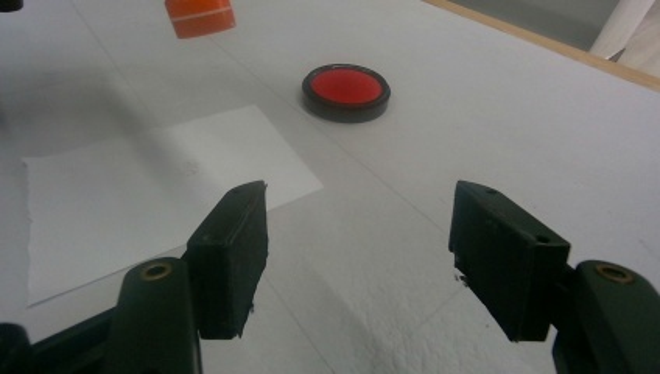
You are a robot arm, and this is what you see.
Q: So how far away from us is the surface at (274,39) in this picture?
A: 34.4 centimeters
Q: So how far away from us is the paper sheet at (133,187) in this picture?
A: 19.3 centimeters
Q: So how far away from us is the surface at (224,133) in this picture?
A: 23.3 centimeters
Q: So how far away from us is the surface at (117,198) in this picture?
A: 18.7 centimeters
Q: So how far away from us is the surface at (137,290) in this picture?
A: 6.0 centimeters
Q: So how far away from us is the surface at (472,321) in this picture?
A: 15.0 centimeters
